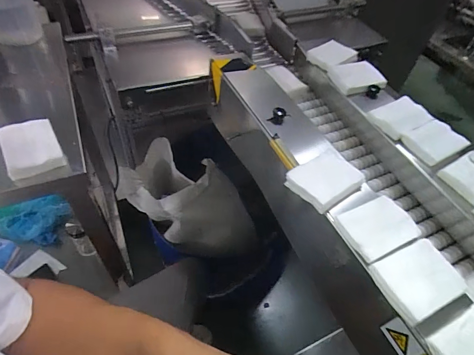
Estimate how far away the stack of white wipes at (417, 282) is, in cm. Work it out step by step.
Endpoints: (387, 300), (447, 261)
Actual size ~ 8.9 cm
Size in the image = sqrt((447 - 387)**2 + (300 - 261)**2) = 72 px
Focal length ~ 320 px
Depth = focal length * actual size / size in the image = 320 * 8.9 / 72 = 39.6 cm
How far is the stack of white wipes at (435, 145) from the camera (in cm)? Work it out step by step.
Endpoints: (400, 139), (470, 143)
Actual size ~ 12.6 cm
Size in the image = sqrt((470 - 400)**2 + (143 - 139)**2) = 70 px
Depth = focal length * actual size / size in the image = 320 * 12.6 / 70 = 57.6 cm
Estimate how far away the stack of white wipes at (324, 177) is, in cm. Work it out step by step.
Endpoints: (284, 184), (364, 177)
Actual size ~ 12.2 cm
Size in the image = sqrt((364 - 284)**2 + (184 - 177)**2) = 80 px
Depth = focal length * actual size / size in the image = 320 * 12.2 / 80 = 48.8 cm
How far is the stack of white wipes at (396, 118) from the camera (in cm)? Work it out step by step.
Endpoints: (367, 114), (433, 119)
Actual size ~ 12.7 cm
Size in the image = sqrt((433 - 367)**2 + (119 - 114)**2) = 66 px
Depth = focal length * actual size / size in the image = 320 * 12.7 / 66 = 61.6 cm
